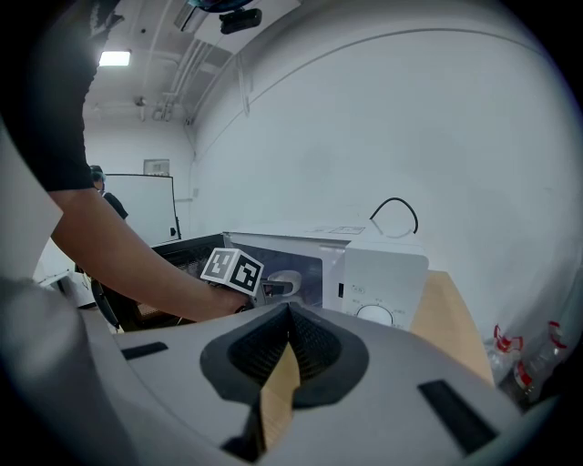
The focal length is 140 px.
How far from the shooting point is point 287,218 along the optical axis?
94.2 centimetres

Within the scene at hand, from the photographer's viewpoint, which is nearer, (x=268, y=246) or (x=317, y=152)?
(x=268, y=246)

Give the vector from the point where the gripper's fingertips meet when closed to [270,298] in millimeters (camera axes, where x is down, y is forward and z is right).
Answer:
(85, 166, -39)

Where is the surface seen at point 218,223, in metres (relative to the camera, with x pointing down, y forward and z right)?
(-0.121, 1.630, -0.937)

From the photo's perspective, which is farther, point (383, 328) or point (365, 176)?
point (365, 176)

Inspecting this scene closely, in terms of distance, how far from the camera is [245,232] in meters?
0.30

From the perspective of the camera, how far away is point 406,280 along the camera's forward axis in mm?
96

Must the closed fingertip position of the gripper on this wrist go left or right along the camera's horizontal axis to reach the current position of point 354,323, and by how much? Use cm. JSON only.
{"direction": "right", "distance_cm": 4.8}

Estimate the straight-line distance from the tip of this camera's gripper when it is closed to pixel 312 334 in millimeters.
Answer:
38

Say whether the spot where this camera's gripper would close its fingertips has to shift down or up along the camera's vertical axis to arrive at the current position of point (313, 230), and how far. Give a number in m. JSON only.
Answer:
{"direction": "up", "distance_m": 0.057}

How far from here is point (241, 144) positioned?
110.7cm

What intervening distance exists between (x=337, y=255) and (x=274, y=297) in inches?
7.46

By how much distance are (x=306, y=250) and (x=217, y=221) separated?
1.75m

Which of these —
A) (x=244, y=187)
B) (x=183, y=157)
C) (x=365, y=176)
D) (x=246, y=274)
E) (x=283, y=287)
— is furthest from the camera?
(x=183, y=157)

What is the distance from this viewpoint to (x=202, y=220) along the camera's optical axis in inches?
77.63

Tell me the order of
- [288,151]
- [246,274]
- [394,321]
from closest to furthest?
[394,321], [246,274], [288,151]

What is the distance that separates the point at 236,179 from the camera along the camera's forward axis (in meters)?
1.23

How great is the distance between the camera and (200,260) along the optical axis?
315 mm

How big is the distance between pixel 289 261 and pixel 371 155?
62.9 cm

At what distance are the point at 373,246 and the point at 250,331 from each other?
128mm

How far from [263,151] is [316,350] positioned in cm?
115.6

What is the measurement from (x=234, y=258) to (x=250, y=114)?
4.491ft

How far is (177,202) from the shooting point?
6.247ft

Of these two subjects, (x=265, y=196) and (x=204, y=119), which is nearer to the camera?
(x=265, y=196)

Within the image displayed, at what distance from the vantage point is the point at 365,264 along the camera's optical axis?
119mm

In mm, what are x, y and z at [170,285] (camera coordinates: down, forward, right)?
(65, 133, -151)

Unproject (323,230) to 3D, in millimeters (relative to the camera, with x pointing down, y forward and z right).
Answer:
(-4, 223, 53)
